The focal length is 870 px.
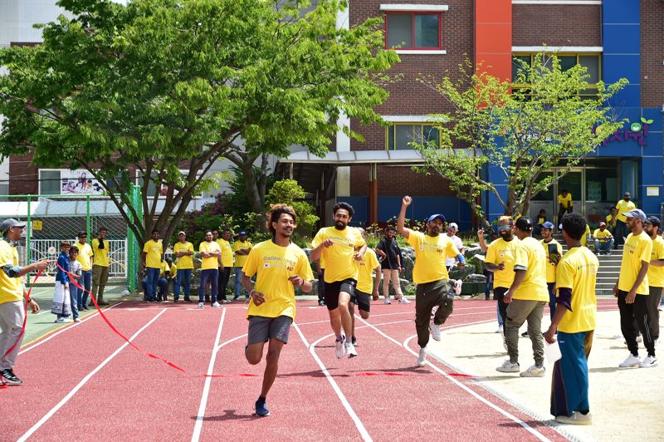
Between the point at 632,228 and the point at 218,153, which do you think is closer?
the point at 632,228

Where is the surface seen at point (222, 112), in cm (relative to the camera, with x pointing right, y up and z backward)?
(-293, 291, -2344)

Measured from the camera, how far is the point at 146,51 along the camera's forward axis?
77.4 ft

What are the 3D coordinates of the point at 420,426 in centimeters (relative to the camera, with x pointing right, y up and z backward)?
(80, -187, -794)

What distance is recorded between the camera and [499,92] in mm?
31969

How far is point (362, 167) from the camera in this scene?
35.5 metres

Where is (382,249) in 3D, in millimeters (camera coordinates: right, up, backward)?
(1377, -785, -23969)

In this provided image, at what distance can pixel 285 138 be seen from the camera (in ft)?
81.9

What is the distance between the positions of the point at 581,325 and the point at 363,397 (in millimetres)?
2531

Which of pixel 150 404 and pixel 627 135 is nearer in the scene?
pixel 150 404

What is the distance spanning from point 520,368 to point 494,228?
71.6 feet

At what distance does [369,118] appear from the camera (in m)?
27.1

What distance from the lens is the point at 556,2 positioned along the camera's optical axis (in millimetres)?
35688

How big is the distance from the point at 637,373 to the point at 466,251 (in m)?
18.9

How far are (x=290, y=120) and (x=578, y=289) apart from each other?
662 inches

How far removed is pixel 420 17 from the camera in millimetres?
35719

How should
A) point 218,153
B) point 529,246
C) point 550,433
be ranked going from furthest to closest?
1. point 218,153
2. point 529,246
3. point 550,433

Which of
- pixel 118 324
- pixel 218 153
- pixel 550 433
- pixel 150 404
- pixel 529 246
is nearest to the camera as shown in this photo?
pixel 550 433

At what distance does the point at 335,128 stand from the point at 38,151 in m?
8.52

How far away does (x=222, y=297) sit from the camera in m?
25.0

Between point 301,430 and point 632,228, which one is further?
point 632,228

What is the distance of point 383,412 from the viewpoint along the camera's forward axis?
28.2ft

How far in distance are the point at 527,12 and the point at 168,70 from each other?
17535 millimetres
